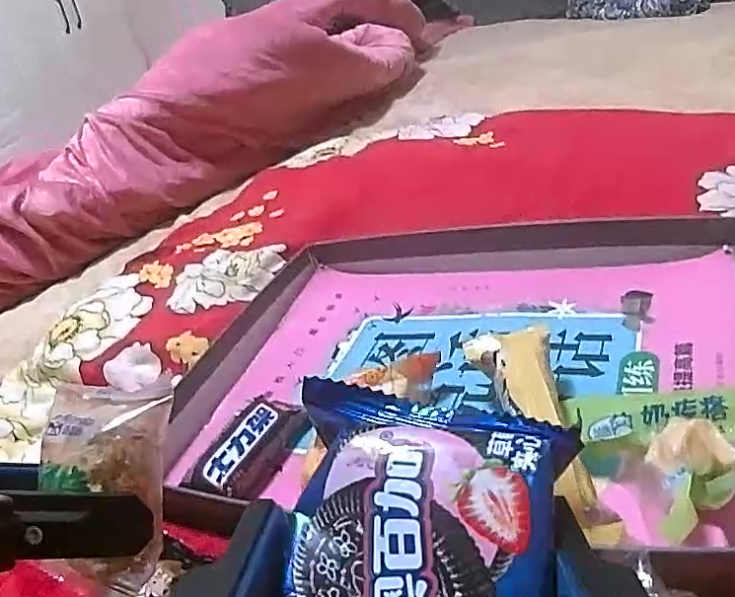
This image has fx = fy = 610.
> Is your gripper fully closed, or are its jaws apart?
Jaws apart, around the blue packet
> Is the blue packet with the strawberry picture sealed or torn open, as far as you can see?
It looks sealed
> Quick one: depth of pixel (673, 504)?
Approximately 16.9 centimeters.
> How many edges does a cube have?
Twelve
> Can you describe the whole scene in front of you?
A shallow dark-edged tray or box lid with a pink printed base sits on a bed-like surface with red, floral and beige fabric. Several wrapped snacks are in or near it, and a blue packet with a strawberry and a dark cookie on it is close to the camera. Behind the tray is an arm in a pink sleeve.
